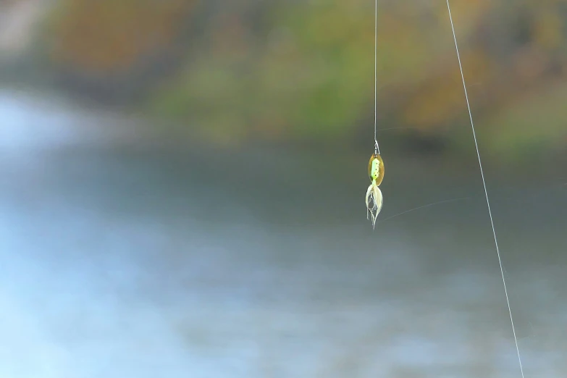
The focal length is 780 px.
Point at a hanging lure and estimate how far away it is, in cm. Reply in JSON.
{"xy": [374, 187], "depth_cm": 60.6}
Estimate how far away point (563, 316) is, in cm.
79.0
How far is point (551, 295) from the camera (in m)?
0.805
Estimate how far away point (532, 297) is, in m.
0.803
